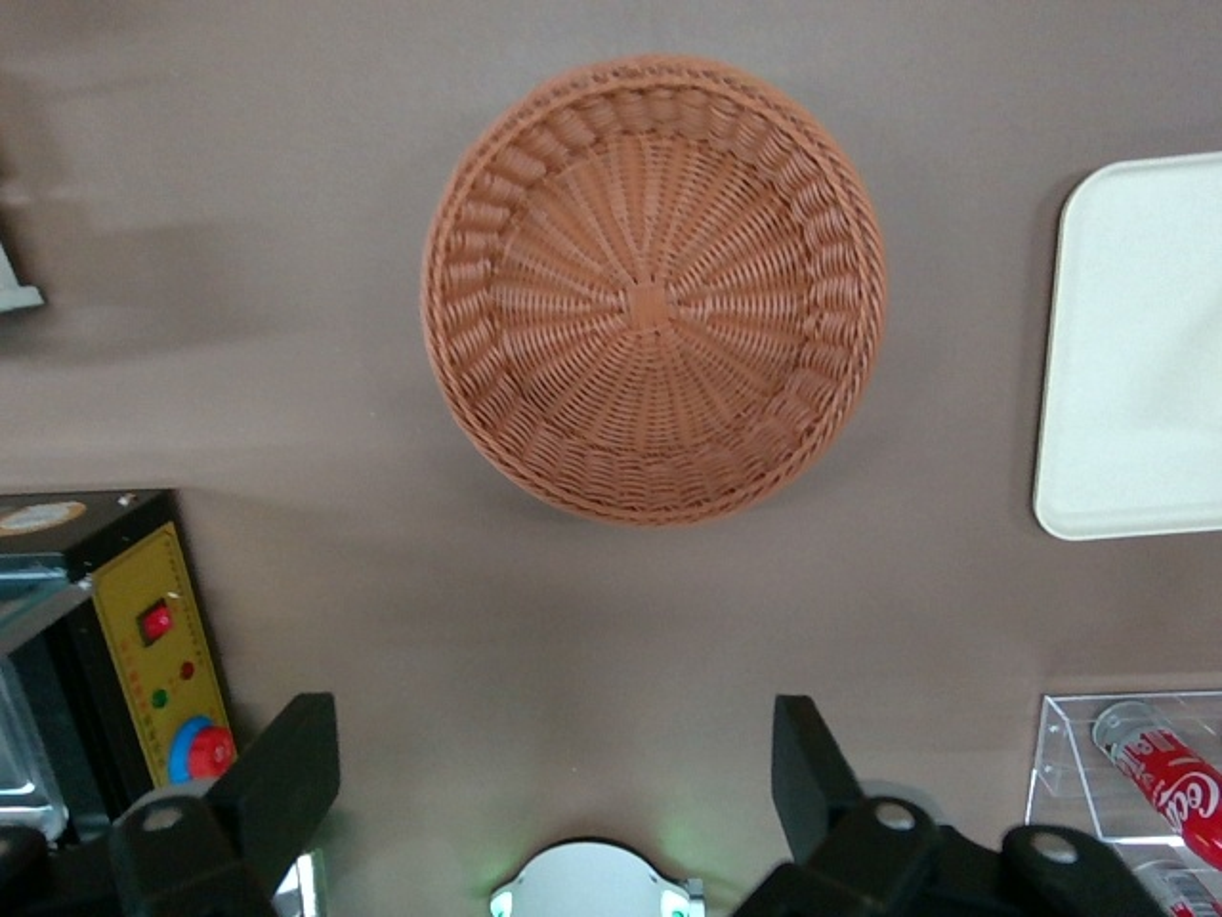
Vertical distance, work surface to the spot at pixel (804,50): 0 cm
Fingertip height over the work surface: 40 cm
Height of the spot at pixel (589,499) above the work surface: 5 cm
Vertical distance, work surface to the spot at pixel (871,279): 6 cm
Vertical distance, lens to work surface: 53 cm
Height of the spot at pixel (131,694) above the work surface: 10 cm
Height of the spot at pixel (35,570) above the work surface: 12 cm
